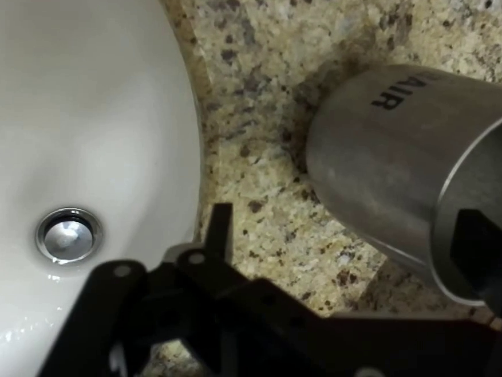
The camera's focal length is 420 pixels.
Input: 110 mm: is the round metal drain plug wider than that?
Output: no
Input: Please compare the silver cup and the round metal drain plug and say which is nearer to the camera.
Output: the silver cup
